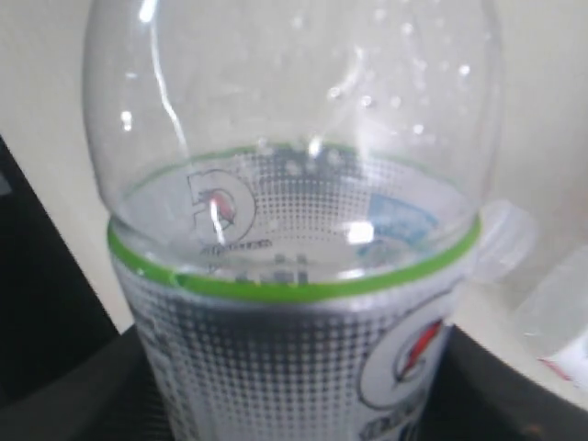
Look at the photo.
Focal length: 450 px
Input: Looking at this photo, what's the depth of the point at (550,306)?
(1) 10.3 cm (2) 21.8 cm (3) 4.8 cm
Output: 2
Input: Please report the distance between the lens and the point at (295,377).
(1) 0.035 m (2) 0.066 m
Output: 2
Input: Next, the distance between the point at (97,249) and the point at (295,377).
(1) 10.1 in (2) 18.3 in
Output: 1
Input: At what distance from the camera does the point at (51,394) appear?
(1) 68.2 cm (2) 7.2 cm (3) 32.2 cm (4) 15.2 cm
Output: 2
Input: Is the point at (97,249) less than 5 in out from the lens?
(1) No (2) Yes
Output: 1
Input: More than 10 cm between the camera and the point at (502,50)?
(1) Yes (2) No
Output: 1
